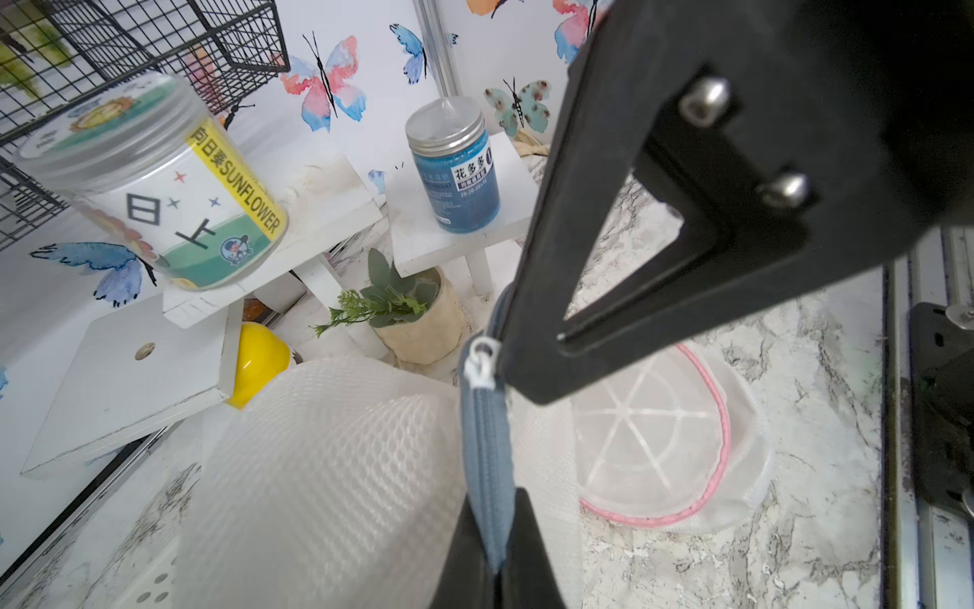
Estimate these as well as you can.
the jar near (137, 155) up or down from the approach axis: up
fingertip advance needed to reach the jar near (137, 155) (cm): 11.6
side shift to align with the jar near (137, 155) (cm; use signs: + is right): -17.0
